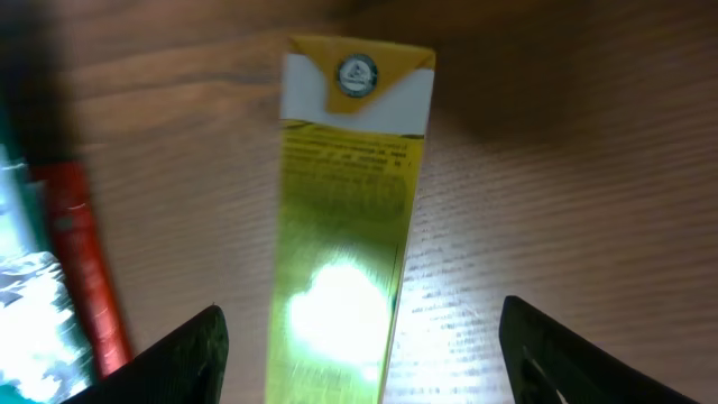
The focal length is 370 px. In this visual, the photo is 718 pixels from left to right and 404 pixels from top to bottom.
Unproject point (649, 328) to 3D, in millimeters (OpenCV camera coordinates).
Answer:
(124, 54, 152)

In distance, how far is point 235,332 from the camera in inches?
7.18

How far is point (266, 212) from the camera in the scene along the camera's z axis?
0.163 m

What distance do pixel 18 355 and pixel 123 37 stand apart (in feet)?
0.493

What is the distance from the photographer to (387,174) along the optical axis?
98mm

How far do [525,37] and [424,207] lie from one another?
2.89 inches

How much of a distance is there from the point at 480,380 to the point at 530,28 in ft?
0.499

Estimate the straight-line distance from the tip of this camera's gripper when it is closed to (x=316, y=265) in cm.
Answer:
2.3

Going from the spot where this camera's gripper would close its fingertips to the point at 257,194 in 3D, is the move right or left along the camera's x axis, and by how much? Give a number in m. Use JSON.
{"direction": "left", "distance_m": 0.043}

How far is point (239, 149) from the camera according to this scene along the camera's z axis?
158 millimetres

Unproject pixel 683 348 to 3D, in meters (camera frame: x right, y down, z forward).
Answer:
(0.138, 0.062, 0.152)

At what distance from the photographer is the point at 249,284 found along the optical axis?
174mm

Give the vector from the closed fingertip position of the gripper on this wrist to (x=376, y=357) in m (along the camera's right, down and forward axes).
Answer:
(0.007, 0.013, 0.016)

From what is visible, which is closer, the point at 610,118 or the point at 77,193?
the point at 610,118

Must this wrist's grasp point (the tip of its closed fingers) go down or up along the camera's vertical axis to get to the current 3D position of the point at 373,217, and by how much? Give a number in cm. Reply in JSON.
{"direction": "up", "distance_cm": 3.0}

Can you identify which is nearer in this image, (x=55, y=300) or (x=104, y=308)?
(x=55, y=300)

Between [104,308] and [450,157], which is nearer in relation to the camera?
[450,157]

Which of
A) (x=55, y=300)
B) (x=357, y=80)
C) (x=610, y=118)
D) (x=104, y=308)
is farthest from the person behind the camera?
(x=104, y=308)

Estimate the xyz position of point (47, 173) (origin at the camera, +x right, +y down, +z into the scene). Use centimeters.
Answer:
(-14.8, -1.3, 17.3)

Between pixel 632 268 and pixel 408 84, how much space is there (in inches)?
4.99

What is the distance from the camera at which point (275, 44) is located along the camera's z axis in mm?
144

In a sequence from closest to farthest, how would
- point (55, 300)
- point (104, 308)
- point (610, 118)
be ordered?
point (610, 118)
point (55, 300)
point (104, 308)

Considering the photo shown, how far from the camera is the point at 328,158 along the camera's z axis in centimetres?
9.9

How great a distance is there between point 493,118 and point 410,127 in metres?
0.061

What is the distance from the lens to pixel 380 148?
0.317ft

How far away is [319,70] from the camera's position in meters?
0.094

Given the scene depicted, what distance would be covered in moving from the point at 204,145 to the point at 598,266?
175 millimetres
